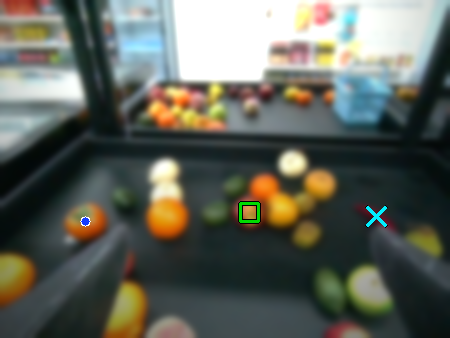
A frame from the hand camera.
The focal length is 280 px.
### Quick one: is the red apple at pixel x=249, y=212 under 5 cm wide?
no

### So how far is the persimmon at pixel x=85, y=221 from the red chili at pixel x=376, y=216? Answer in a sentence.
That's roughly 73.0 cm.

